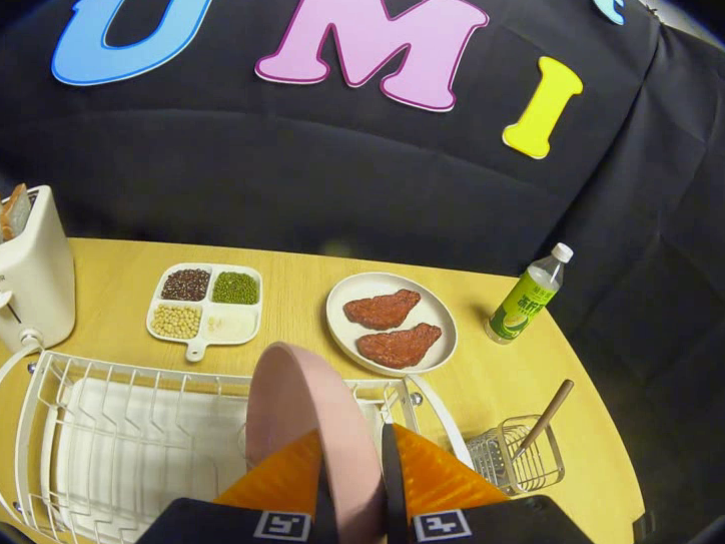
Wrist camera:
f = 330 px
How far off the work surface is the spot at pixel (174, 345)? 0.0 centimetres.
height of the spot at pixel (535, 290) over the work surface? 12.7 centimetres.
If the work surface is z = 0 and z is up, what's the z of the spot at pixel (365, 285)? 1.8 centimetres.
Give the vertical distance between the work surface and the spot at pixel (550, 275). 15.8 centimetres.
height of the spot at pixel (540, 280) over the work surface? 14.4 centimetres.
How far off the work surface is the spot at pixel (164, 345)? 0.0 centimetres.
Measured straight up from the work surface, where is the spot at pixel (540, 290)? 13.1 centimetres.
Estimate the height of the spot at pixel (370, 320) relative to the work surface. 1.8 centimetres.
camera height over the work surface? 34.6 centimetres.
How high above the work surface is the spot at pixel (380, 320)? 1.8 centimetres.
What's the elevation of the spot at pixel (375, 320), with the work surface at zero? 1.8 centimetres.
